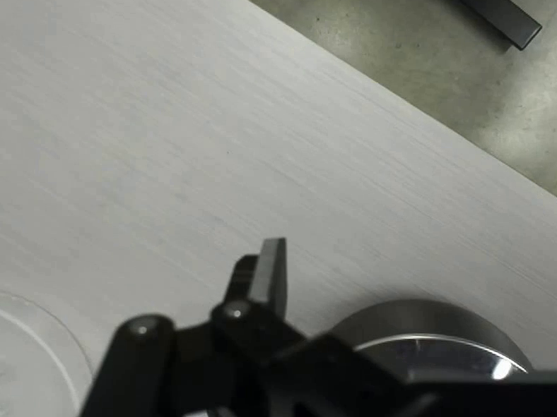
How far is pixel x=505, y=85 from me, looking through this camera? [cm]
135.1 centimetres
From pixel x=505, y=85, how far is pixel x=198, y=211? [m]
1.131 metres
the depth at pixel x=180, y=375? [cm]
11.1 centimetres
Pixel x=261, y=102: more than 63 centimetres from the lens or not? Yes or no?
No
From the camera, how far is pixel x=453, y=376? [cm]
41.7 centimetres
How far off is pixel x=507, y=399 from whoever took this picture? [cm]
8.9 centimetres
